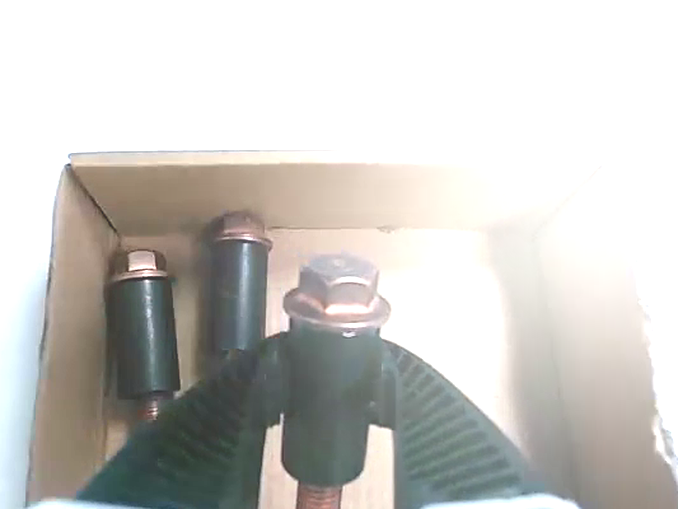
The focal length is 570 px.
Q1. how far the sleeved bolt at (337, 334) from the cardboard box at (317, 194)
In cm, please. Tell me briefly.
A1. Straight line: 7.3 centimeters.

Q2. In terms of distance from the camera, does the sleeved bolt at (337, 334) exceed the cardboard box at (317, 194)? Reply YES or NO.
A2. NO

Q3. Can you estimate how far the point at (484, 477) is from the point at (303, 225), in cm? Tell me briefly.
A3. About 12.8 centimeters.

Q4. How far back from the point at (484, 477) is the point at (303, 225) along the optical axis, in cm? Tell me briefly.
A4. Something like 11.6 centimeters.

